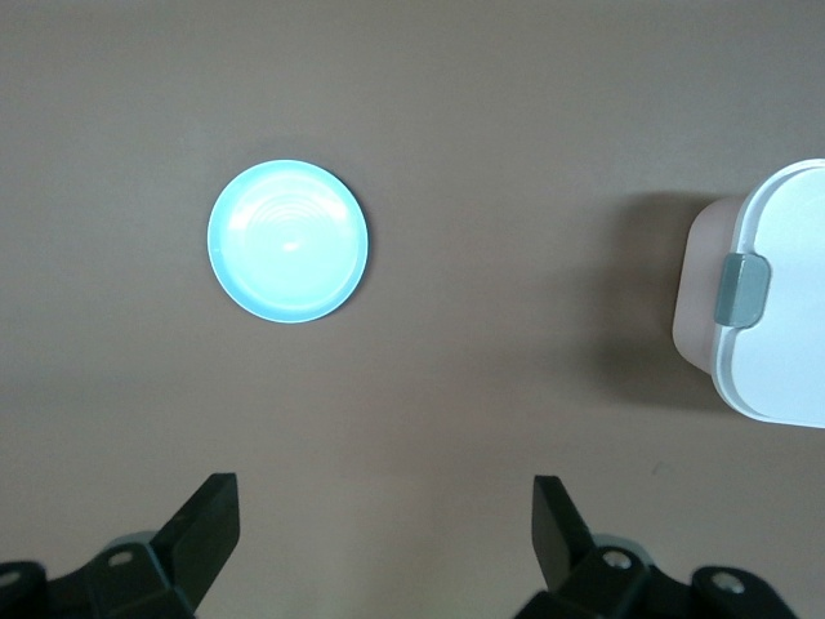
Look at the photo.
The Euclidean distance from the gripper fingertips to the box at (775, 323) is 43.2 cm.
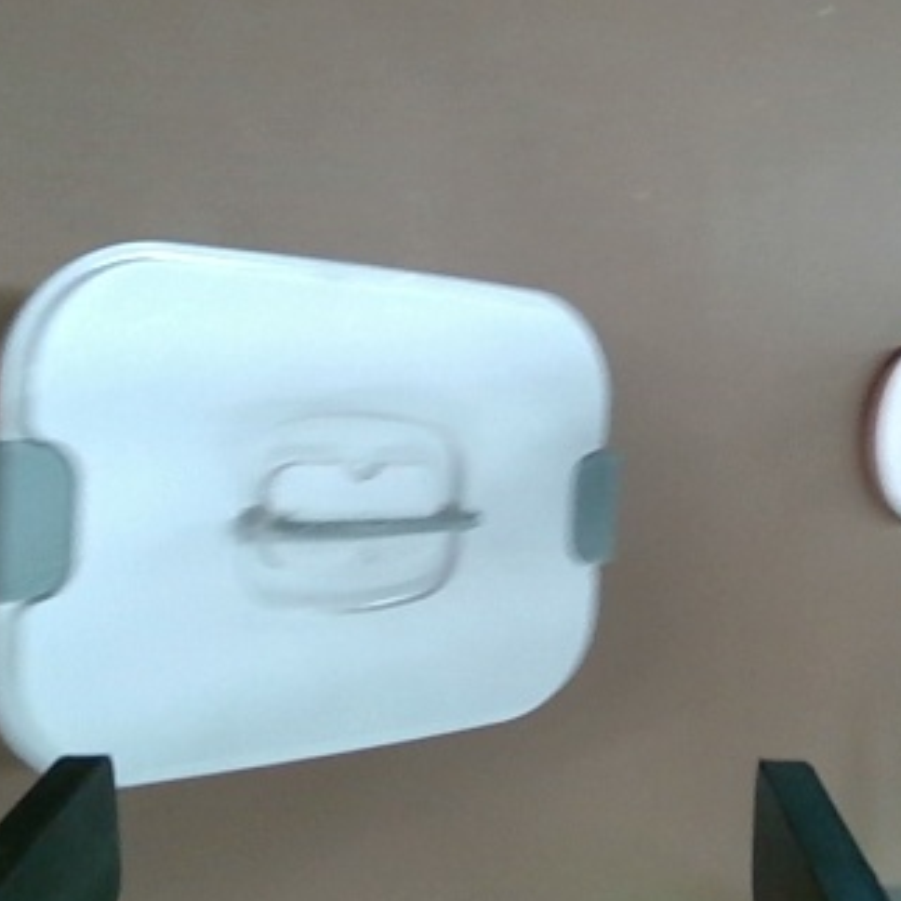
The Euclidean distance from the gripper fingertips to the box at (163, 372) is 33.7 cm.
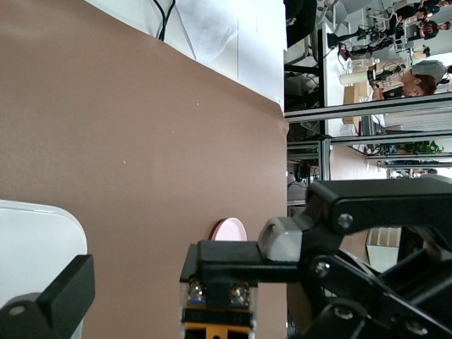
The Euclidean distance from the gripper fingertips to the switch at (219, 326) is 3.6 cm.
